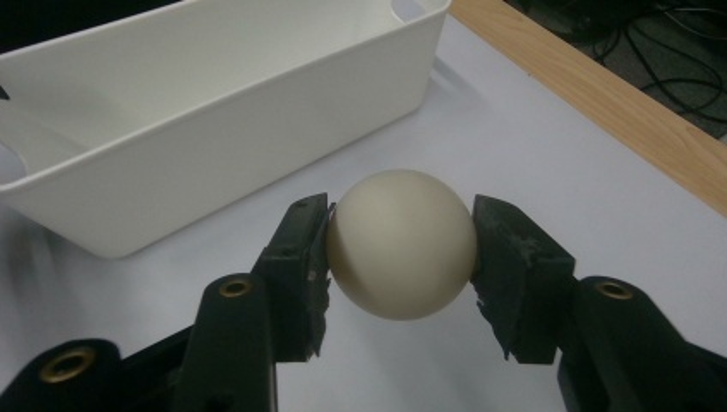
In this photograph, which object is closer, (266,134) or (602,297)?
(602,297)

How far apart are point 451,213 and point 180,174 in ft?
0.565

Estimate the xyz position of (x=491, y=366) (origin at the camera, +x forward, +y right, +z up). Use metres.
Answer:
(0.216, 0.075, -0.094)

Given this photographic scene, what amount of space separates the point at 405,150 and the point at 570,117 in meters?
0.150

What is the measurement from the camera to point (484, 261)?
0.306 ft

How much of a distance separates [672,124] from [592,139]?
4.06 inches

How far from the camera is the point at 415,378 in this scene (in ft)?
0.695

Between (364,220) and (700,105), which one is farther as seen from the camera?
(700,105)

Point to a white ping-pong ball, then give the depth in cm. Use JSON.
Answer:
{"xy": [400, 246], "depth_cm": 8.9}

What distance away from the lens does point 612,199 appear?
277mm

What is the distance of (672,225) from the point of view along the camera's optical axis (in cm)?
26.6

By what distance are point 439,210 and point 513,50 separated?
0.373 m

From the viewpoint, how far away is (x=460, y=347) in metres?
0.221

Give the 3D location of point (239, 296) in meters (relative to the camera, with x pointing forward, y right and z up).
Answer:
(0.071, -0.023, -0.017)

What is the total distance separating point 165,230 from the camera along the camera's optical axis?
240mm

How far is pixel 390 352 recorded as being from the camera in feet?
0.718

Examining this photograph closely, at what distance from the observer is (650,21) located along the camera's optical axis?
1.465 metres

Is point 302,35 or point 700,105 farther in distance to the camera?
point 700,105
